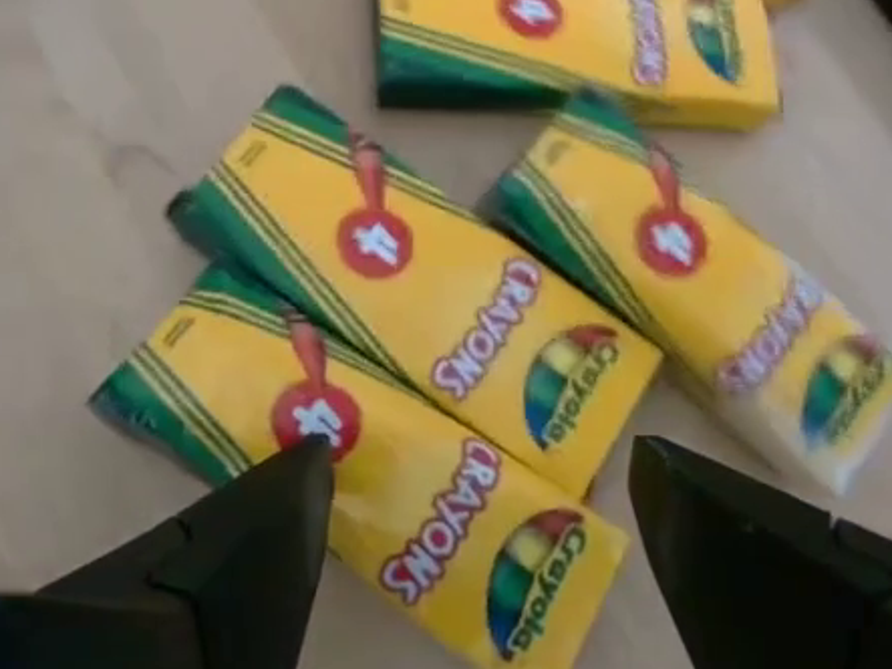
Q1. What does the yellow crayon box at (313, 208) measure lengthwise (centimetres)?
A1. 10

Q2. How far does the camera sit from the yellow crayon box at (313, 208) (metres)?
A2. 0.13

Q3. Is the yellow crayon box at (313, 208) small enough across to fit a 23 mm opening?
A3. nope

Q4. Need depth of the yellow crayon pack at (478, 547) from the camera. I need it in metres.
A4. 0.12

